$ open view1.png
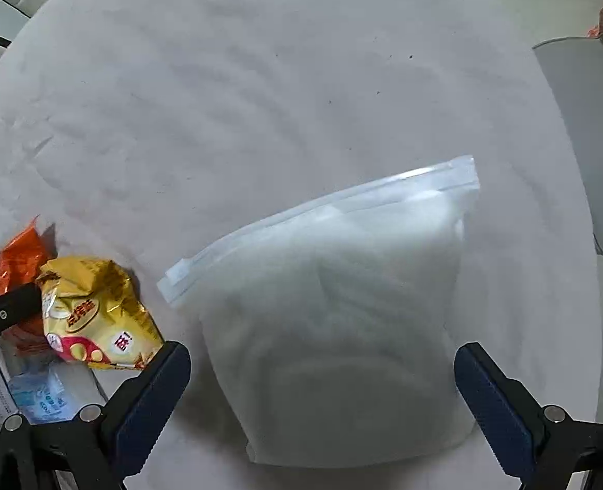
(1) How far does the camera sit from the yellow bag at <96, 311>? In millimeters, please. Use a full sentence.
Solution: From where the picture was taken, the yellow bag at <96, 311> is about 143 mm away.
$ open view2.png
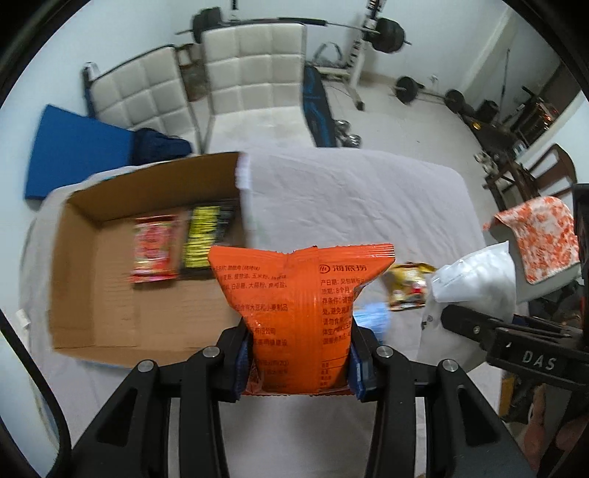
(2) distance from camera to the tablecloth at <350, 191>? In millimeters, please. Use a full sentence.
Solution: Along the camera's viewing axis, the tablecloth at <350, 191> is 382 mm out.
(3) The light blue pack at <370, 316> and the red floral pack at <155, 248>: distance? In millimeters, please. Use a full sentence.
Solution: Going straight from the light blue pack at <370, 316> to the red floral pack at <155, 248> covers 328 mm.
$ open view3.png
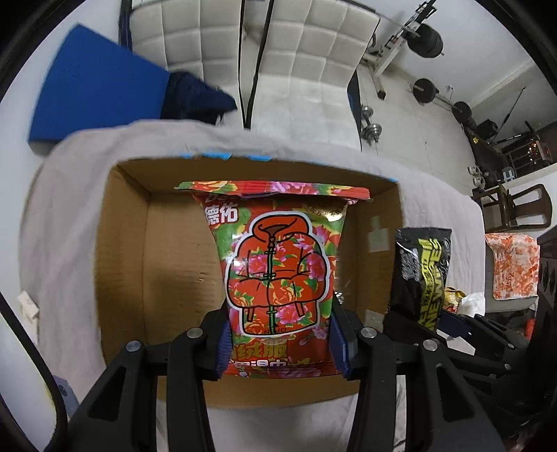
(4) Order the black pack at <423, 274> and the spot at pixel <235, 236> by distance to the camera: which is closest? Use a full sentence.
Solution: Looking at the black pack at <423, 274> and the spot at pixel <235, 236>, what sits nearer the lens is the spot at pixel <235, 236>.
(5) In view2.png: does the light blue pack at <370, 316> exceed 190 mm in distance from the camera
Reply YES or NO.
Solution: YES
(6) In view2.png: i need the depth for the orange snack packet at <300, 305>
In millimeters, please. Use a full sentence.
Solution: Looking through the camera, the orange snack packet at <300, 305> is about 81 mm away.
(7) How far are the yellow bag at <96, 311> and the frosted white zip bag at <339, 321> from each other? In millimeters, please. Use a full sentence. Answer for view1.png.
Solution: Measured point to point, the yellow bag at <96, 311> and the frosted white zip bag at <339, 321> are 128 mm apart.
